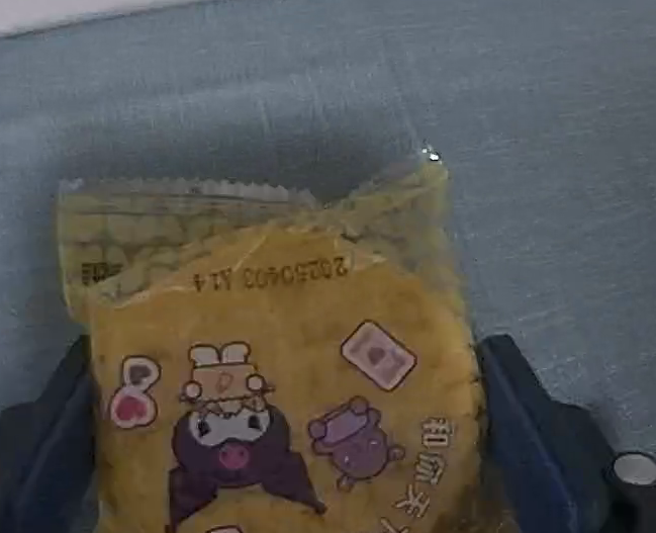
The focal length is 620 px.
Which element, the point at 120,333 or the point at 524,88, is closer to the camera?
the point at 120,333

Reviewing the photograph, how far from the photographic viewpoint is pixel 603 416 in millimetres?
133

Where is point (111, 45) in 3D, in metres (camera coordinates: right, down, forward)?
(-0.063, -0.063, 0.165)

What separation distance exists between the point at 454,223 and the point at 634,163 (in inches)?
2.46

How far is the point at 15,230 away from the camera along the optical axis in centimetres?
13.8

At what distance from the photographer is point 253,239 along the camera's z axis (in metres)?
0.11

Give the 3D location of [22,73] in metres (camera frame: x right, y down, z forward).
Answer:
(-0.088, -0.054, 0.158)

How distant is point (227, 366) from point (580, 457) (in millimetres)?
58

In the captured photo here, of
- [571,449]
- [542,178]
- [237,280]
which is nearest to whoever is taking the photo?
[571,449]

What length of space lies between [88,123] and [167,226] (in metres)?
0.06

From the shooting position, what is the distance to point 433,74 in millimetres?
170

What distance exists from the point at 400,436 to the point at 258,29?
12.4cm

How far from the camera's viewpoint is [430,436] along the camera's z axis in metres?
0.10

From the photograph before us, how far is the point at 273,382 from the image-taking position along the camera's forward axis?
102mm

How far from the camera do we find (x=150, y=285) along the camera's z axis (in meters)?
0.11

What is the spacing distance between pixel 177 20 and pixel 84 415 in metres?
0.12

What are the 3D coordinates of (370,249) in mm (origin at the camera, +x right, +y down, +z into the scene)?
(8, -3, 113)

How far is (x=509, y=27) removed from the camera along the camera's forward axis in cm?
18.2

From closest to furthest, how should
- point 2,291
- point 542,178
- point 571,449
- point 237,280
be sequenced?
1. point 571,449
2. point 237,280
3. point 2,291
4. point 542,178

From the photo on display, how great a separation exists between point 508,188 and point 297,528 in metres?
0.10

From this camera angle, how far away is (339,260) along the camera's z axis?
0.360 ft
